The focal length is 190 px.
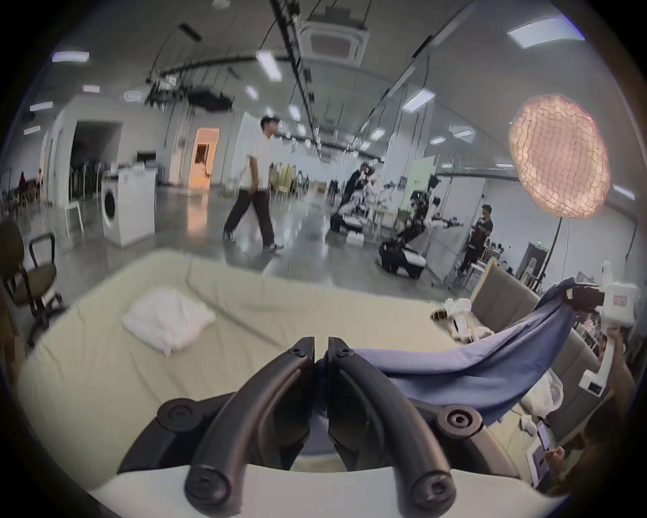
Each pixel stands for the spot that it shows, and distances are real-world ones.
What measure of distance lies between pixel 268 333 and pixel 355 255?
248.8 cm

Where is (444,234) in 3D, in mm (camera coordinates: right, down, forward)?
(2076, -428, 2854)

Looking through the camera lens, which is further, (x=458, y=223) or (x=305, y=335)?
(x=458, y=223)

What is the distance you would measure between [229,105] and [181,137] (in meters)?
2.070

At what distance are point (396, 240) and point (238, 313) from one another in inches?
98.06

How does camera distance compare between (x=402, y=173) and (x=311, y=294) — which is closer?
(x=311, y=294)

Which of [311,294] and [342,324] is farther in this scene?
[311,294]

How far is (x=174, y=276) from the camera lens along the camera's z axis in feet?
2.170

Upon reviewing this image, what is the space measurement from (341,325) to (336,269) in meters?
1.607

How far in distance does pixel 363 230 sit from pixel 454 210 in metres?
2.033

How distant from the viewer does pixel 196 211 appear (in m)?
3.207

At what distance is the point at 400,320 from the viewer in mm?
807

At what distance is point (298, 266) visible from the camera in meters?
2.121

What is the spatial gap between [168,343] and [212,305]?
0.229 meters

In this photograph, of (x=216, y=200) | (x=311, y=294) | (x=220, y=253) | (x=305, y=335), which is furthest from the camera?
(x=216, y=200)

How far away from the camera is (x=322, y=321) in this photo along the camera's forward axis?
0.688 meters

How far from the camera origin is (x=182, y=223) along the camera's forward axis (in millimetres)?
2436

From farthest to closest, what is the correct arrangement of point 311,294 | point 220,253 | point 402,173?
1. point 402,173
2. point 220,253
3. point 311,294

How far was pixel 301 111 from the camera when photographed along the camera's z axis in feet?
18.361

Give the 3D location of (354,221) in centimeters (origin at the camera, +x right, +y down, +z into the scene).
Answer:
(63.2, -80.6, 389.2)

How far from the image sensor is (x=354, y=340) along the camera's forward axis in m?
0.628

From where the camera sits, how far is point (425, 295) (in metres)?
2.226

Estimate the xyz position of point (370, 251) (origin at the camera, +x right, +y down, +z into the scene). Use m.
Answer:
(0.837, -0.144, 3.345)
